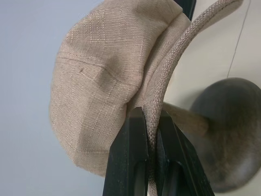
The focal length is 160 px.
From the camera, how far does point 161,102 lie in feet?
0.242

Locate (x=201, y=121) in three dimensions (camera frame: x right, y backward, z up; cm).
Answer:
(10.6, -23.8, -3.4)

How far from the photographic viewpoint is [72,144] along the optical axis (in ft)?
0.379

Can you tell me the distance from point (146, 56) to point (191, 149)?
7.4cm

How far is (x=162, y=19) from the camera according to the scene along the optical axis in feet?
0.421

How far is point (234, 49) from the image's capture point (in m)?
0.256

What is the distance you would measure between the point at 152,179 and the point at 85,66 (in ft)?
0.264

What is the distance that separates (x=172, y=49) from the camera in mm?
77

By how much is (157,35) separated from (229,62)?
0.199 m

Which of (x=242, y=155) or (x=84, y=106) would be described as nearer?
(x=84, y=106)

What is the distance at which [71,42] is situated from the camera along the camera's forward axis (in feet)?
0.382

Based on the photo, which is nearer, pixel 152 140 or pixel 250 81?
pixel 152 140

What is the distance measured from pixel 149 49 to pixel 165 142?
3.00 inches

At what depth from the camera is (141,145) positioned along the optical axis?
6.2cm

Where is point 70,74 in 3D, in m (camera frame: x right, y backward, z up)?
(-0.043, -0.116, 0.018)

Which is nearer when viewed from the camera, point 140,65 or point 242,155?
point 140,65

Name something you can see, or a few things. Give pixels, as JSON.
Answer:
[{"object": "lighter wooden post", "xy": [185, 119]}]

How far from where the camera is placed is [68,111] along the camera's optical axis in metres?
0.118
